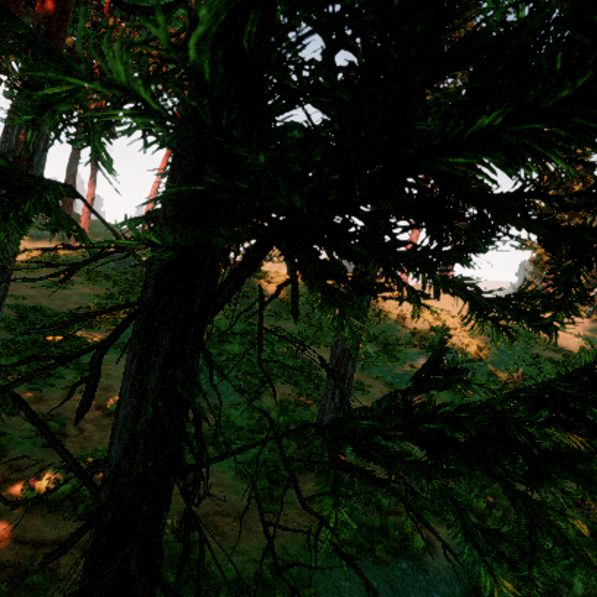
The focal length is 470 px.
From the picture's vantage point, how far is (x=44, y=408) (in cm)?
1104

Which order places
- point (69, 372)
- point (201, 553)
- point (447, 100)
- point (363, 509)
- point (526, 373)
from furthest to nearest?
point (526, 373), point (69, 372), point (363, 509), point (201, 553), point (447, 100)

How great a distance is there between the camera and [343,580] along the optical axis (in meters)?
6.81

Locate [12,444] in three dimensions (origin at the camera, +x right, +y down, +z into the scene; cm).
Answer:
(-528, 270, 945)

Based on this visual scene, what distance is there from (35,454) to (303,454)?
5.01 metres

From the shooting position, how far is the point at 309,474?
9446 mm

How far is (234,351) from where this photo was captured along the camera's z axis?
1630 centimetres

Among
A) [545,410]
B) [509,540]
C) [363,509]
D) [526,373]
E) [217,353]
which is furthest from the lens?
[526,373]

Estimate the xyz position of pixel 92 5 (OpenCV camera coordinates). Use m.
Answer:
(-15.78, -22.90, 37.82)

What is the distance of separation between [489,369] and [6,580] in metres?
22.0

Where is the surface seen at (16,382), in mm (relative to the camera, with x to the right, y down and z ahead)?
(-761, 227, 1377)

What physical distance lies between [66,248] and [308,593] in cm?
571

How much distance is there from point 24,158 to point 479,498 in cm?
1283

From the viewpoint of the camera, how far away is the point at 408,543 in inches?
303

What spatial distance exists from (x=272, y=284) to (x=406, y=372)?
13202 millimetres

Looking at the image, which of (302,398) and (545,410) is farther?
(302,398)

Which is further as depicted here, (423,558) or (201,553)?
(423,558)

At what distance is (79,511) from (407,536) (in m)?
5.26

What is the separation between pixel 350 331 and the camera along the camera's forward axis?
2123 millimetres

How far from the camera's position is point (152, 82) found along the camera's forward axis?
2.51 ft

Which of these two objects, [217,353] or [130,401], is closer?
[130,401]

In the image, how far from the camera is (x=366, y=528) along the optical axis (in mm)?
7828

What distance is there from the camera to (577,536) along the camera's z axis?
10.4 metres
